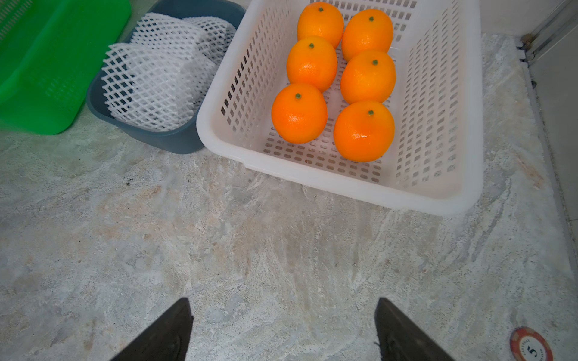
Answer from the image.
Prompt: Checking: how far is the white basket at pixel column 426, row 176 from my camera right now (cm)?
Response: 22.4 centimetres.

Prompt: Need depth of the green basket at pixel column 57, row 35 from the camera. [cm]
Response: 28.5 centimetres.

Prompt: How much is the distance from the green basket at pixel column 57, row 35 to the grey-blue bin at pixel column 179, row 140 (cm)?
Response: 23.0 centimetres.

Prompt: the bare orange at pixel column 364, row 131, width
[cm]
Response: 7.3 centimetres.

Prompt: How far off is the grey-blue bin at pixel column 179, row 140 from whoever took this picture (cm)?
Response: 26.8 centimetres.

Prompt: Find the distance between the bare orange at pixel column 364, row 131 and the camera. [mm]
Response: 248 millimetres.

